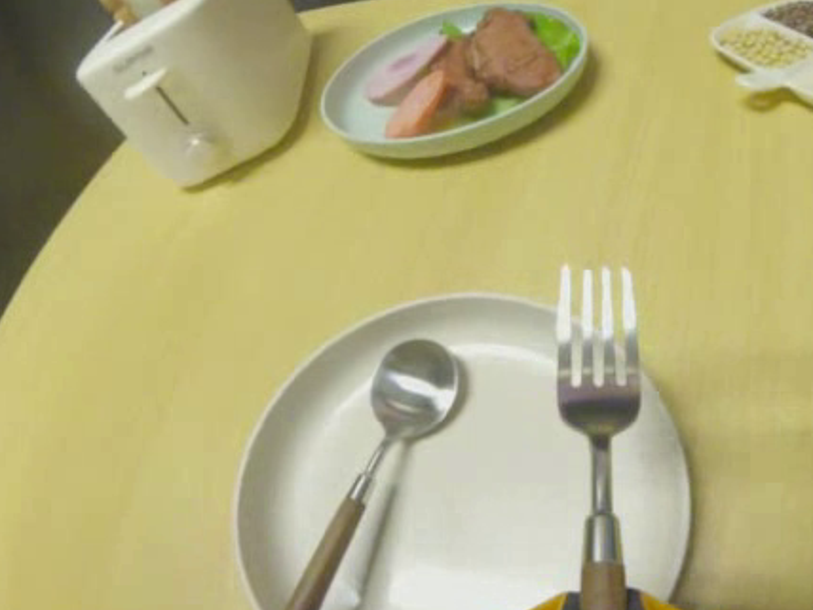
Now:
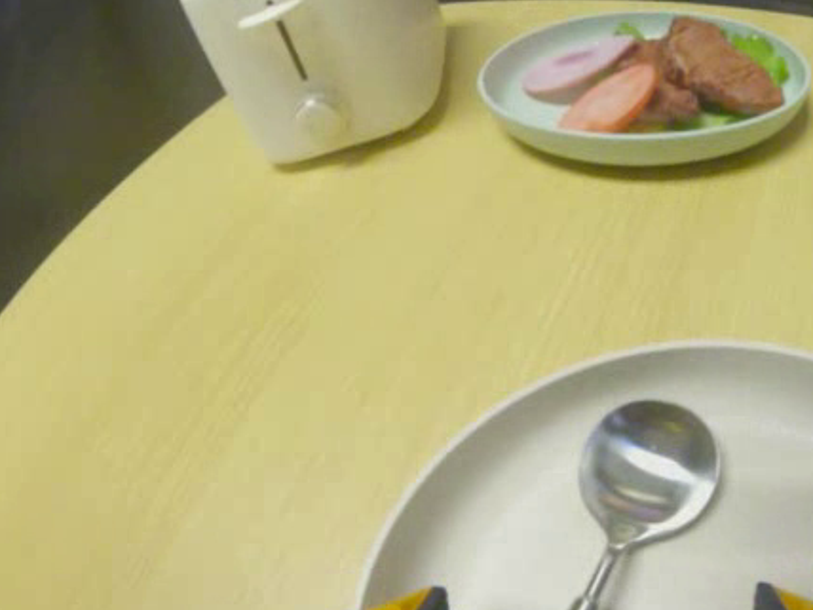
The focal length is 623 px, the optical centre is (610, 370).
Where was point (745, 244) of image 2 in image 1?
[513, 211]
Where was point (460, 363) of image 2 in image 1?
[311, 330]
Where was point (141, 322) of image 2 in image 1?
[100, 329]
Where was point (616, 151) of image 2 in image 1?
[421, 147]
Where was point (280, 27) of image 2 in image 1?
[157, 90]
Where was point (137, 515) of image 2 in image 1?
[116, 472]
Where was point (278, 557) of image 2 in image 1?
[206, 481]
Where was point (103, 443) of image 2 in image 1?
[86, 425]
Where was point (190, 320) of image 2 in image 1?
[135, 322]
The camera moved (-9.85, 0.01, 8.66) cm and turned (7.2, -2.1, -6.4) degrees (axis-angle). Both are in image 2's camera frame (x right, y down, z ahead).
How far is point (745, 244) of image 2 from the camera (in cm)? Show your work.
In image 1: (513, 211)
Lens distortion: too large to triangulate
Depth ≈ 28.6 cm
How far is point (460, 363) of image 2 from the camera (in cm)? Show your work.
In image 1: (311, 330)
Lens distortion: too large to triangulate
Depth ≈ 25.9 cm
